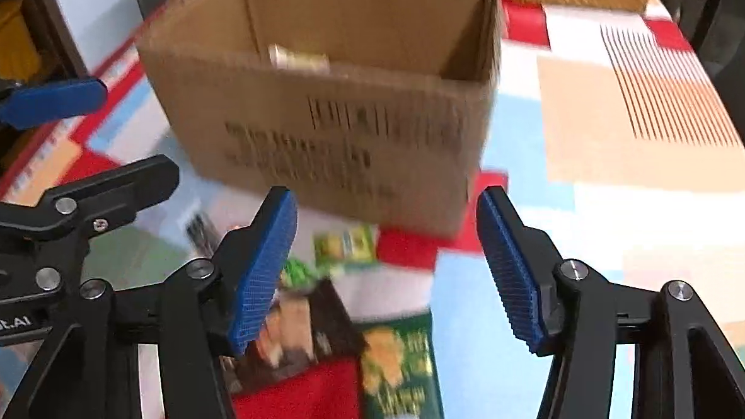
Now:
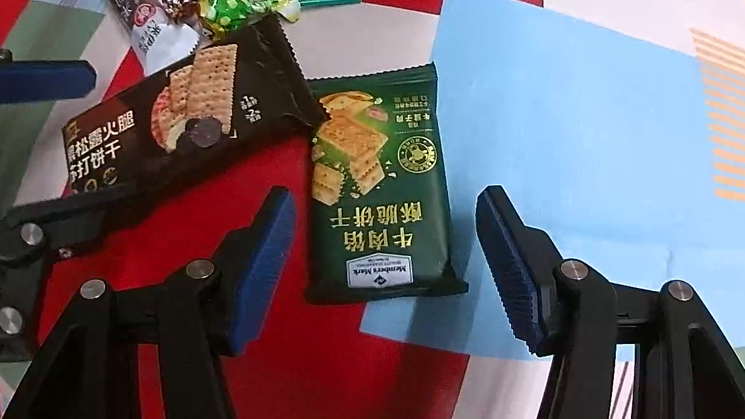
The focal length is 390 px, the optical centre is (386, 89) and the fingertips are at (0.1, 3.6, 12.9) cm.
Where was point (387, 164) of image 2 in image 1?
[404, 370]
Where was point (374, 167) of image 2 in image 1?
[397, 372]
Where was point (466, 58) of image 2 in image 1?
[452, 300]
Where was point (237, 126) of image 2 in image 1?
[315, 352]
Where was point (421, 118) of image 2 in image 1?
[423, 342]
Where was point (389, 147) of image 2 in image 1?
[404, 360]
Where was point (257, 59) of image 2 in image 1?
[322, 310]
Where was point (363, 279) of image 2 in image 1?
out of view
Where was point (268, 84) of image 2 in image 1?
[331, 326]
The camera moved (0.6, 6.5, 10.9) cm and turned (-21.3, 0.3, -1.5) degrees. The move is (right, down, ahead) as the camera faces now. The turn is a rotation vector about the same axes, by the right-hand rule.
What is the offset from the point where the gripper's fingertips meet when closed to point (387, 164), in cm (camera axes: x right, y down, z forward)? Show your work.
Match in image 1: (404, 370)
Lens distortion: too large to triangulate
Estimated depth ≈ 13.1 cm
Right of the camera = (x − centre x) × depth ÷ focal length = (387 − 386) × 13.1 ÷ 390 = 0.0 cm
Down from the camera = (y − centre y) × depth ÷ focal length = (164 − 89) × 13.1 ÷ 390 = 2.5 cm
Offset = (right, down, depth) − fingertips = (0.0, 2.5, 13.1) − (0.1, 3.6, 12.9) = (-0.1, -1.1, 0.2) cm
Would closing now pinch that exact spot? maybe
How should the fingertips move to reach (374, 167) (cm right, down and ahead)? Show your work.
Match in image 1: (397, 372)
Lens distortion: too large to triangulate
Estimated depth ≈ 13.0 cm
Right of the camera = (x − centre x) × depth ÷ focal length = (374 − 386) × 13.0 ÷ 390 = -0.4 cm
Down from the camera = (y − centre y) × depth ÷ focal length = (167 − 89) × 13.0 ÷ 390 = 2.6 cm
Offset = (right, down, depth) − fingertips = (-0.4, 2.6, 13.0) − (0.1, 3.6, 12.9) = (-0.5, -1.0, 0.1) cm
Would closing now pinch that exact spot? yes
